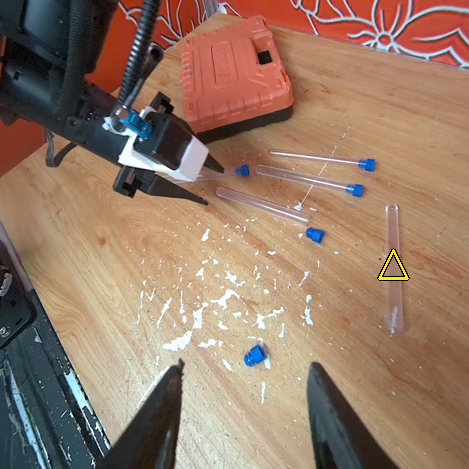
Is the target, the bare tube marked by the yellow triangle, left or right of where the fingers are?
Right for the bare tube marked by the yellow triangle.
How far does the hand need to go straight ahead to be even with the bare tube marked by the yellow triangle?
Estimated 20.1 cm.
